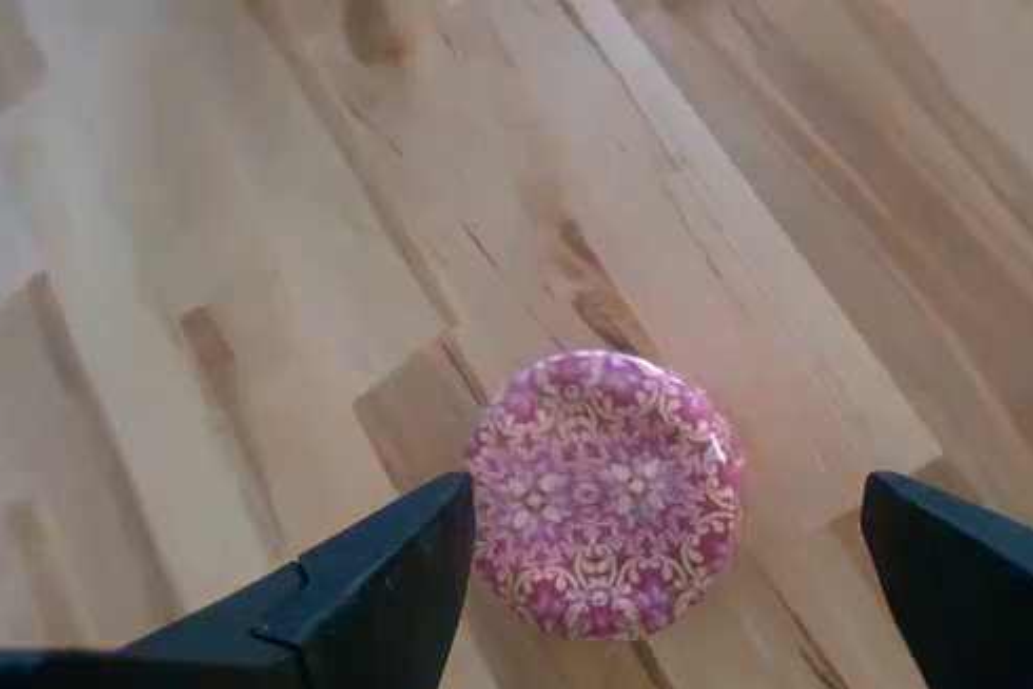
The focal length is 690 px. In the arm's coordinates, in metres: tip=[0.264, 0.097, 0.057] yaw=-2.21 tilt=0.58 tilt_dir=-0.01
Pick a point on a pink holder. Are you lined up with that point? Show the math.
Pink holder: at (603, 523)
Going straight down, the gripper lands at: (724, 487)
Error right in the picture ~ -0.025 m
Error up in the picture ~ -0.008 m
Picture right, in the arm's axes = (cos(yaw), sin(yaw)) = (cos(-2.21), sin(-2.21)) = (-0.597, -0.803)
Picture up, in the arm's axes = (-sin(yaw), cos(yaw)) = (0.803, -0.597)
Move = error right * picture right + error up * picture up = -0.025 * (-0.597, -0.803) + (-0.008) * (0.803, -0.597) = (0.009, 0.025) m
Target = tip + move = (0.264, 0.097) + (0.009, 0.025) = (0.273, 0.122) m
Distance to move = sqrt(0.009**2 + 0.025**2) = 0.027 m
Lined up (within 0.02 m)? 0.027 >= 0.02, so no
